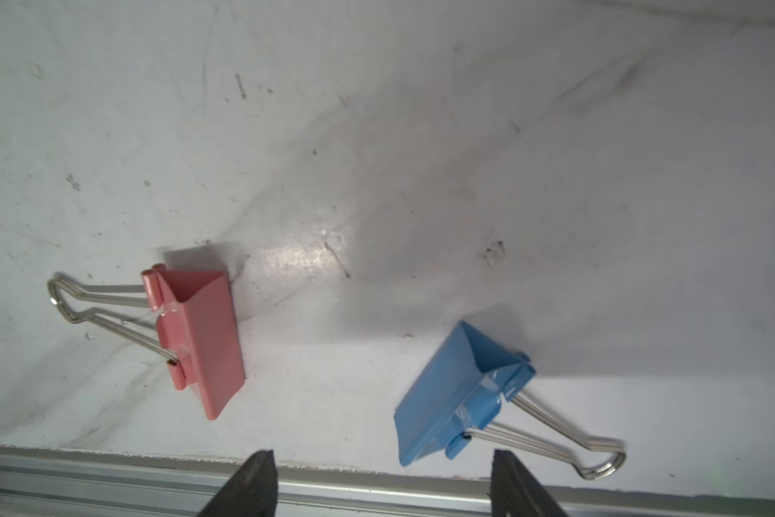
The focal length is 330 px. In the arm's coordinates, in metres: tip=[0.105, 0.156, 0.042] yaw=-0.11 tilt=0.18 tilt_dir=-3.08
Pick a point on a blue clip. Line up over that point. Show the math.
Blue clip: pixel (455, 394)
Spot straight below the gripper: (401, 387)
Offset right in the picture ≈ 0.018 m
Offset up in the picture ≈ 0.013 m (measured in the arm's xy plane; from this camera angle, the point appears below the landing spot)
Picture right, in the arm's axes = (cos(yaw), sin(yaw)) = (cos(-0.11), sin(-0.11)) = (0.994, -0.110)
Picture up, in the arm's axes = (-sin(yaw), cos(yaw)) = (0.110, 0.994)
Move = offset right * picture right + offset up * picture up = 0.018 * (0.994, -0.110) + 0.013 * (0.110, 0.994) = (0.019, 0.011) m
Target = tip + move = (0.105, 0.156) + (0.019, 0.011) = (0.124, 0.167) m
Distance to move = sqrt(0.019^2 + 0.011^2) = 0.022 m
Lined up to begin with (within 0.02 m)? 0.022 >= 0.02, so no
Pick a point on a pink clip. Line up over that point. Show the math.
Pink clip: pixel (199, 332)
Spot straight below the gripper: (401, 387)
Offset right in the picture ≈ -0.064 m
Offset up in the picture ≈ 0.025 m
Picture right, in the arm's axes = (cos(yaw), sin(yaw)) = (cos(-0.11), sin(-0.11)) = (0.994, -0.110)
Picture up, in the arm's axes = (-sin(yaw), cos(yaw)) = (0.110, 0.994)
Move = offset right * picture right + offset up * picture up = -0.064 * (0.994, -0.110) + 0.025 * (0.110, 0.994) = (-0.061, 0.032) m
Target = tip + move = (0.105, 0.156) + (-0.061, 0.032) = (0.044, 0.188) m
Distance to move = sqrt((-0.061)^2 + 0.032^2) = 0.069 m
Lined up to begin with (within 0.02 m)? 0.069 >= 0.02, so no
